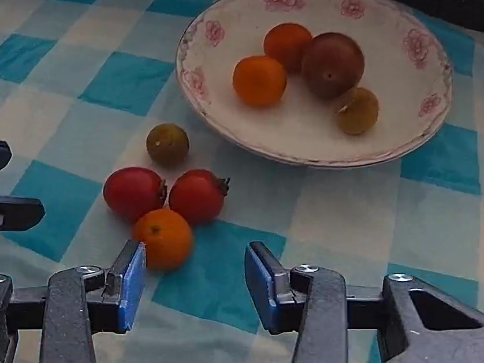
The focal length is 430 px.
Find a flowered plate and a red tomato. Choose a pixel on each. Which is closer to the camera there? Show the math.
Flowered plate: pixel (408, 71), depth ≈ 26.6 cm
Red tomato: pixel (131, 192), depth ≈ 22.2 cm
Compare the depths: 22.2 < 26.6
Closer to the camera: red tomato
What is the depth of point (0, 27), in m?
0.37
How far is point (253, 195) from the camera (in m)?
0.24
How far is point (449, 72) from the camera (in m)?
0.23
